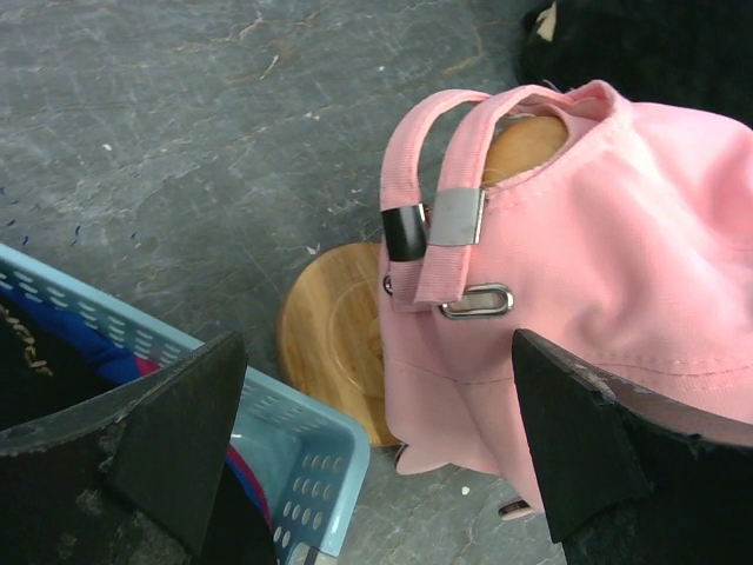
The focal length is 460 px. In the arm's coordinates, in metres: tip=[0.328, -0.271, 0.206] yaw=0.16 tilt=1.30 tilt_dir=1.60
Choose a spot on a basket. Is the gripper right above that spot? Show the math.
Basket: at (307, 452)
Spot straight below the gripper: (286, 391)
Error right in the picture ≈ 0.033 m
Error up in the picture ≈ -0.028 m
Picture right, in the arm's axes = (cos(yaw), sin(yaw)) = (cos(0.16), sin(0.16)) = (0.987, 0.159)
Picture up, in the arm's axes = (-sin(yaw), cos(yaw)) = (-0.159, 0.987)
Move = error right × picture right + error up × picture up = 0.033 × (0.987, 0.159) + (-0.028) × (-0.159, 0.987) = (0.037, -0.022) m
Goal = tip + move = (0.328, -0.271) + (0.037, -0.022) = (0.365, -0.293) m
Distance to move = √(0.037² + (-0.022)²) = 0.043 m
Lined up (within 0.02 m)? 0.043 ≥ 0.02, so no
